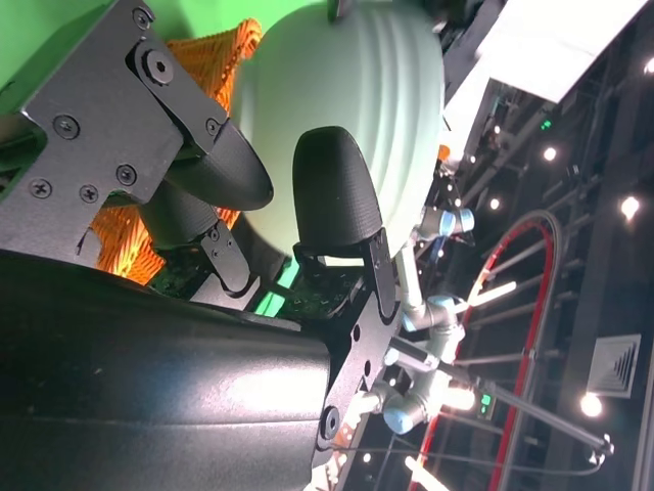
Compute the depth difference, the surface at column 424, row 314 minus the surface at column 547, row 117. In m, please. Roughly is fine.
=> -3.8 m
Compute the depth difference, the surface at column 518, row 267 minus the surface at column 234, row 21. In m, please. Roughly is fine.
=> 4.8 m
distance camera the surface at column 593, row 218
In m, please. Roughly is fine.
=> 4.1 m
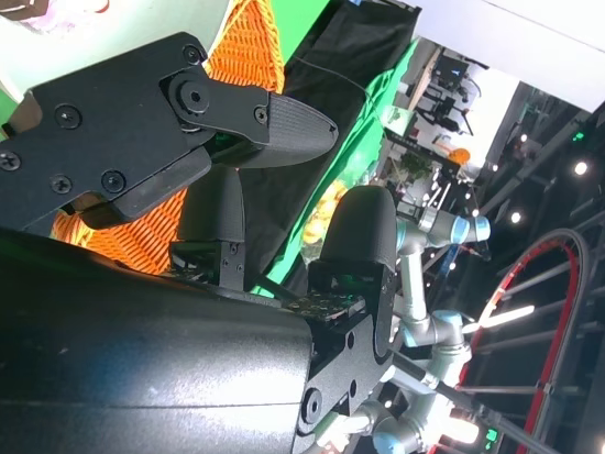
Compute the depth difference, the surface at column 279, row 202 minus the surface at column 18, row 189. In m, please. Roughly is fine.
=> 0.9 m
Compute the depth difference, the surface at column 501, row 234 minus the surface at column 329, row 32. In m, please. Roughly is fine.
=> 4.9 m
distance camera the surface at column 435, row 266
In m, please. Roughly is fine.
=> 6.1 m
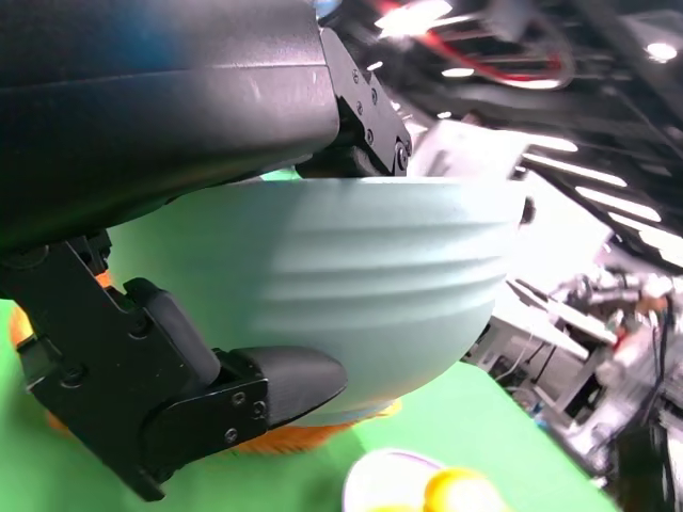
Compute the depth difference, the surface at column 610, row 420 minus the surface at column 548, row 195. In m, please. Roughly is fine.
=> -2.3 m
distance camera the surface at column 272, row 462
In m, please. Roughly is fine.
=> 0.3 m
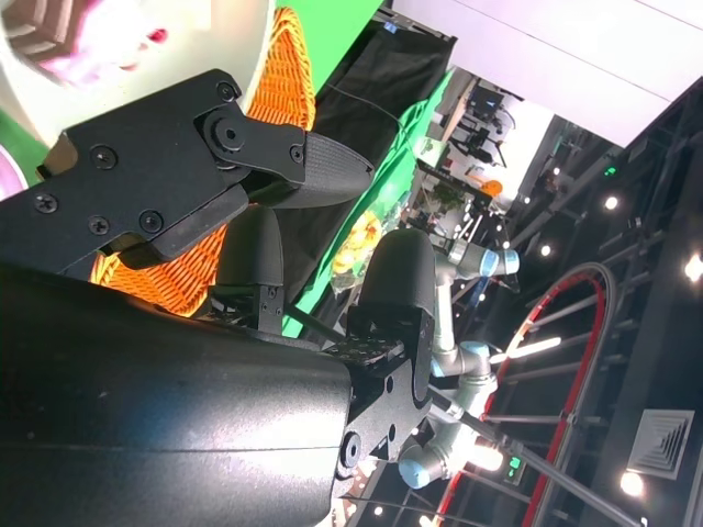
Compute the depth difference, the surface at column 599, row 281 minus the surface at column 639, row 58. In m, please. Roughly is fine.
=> 2.6 m
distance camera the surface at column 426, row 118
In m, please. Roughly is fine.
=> 1.2 m
